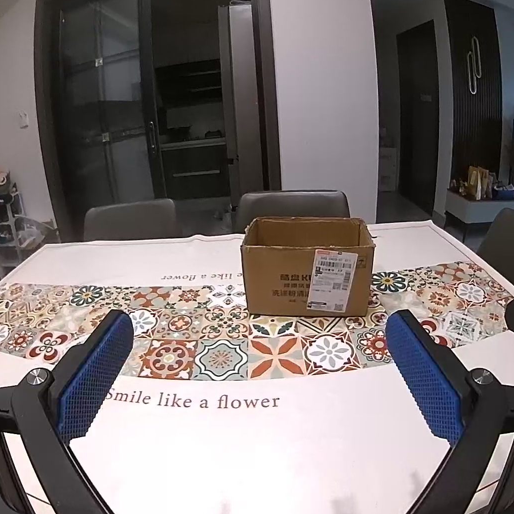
The width across the brown cardboard box works out to 22.4 cm.
Looking through the camera, the brown cardboard box is about 51.1 cm away.
